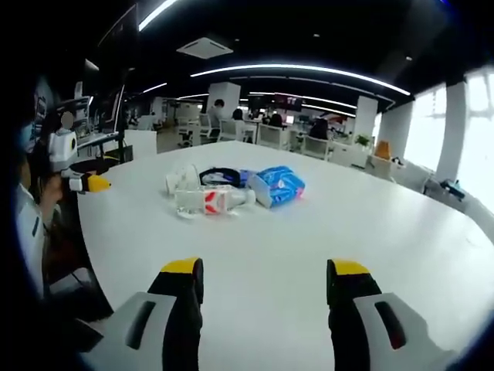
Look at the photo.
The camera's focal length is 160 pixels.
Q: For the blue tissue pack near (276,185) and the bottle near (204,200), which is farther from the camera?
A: The blue tissue pack.
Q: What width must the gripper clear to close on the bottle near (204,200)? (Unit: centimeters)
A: 6.0 centimeters.
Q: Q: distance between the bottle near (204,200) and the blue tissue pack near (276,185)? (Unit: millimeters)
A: 186 millimeters.
